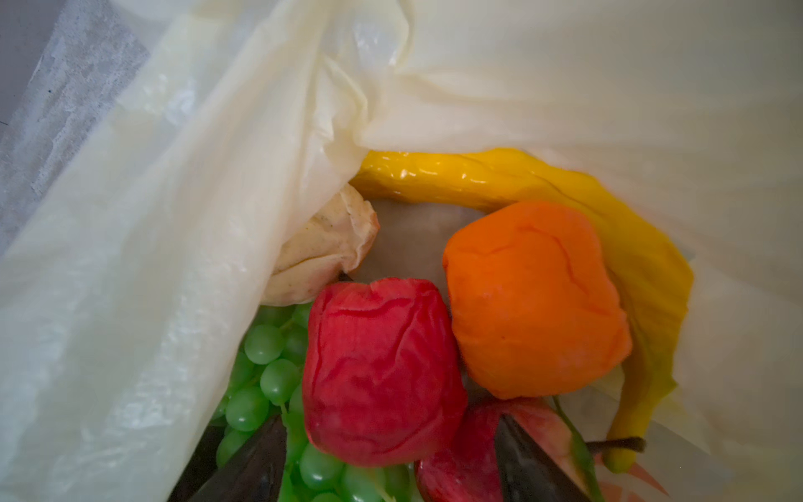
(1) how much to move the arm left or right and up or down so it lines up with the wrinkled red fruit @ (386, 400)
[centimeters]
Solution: Left by 0.2 centimeters, up by 1.2 centimeters
